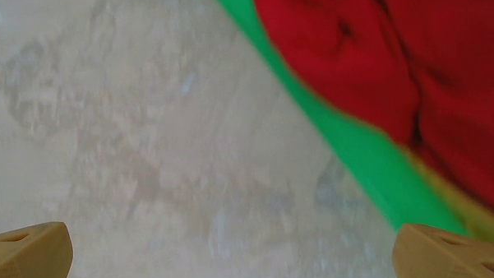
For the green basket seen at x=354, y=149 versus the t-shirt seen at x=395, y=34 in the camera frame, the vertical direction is down.
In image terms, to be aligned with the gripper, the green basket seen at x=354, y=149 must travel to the left.
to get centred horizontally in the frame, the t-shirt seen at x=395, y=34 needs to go left.
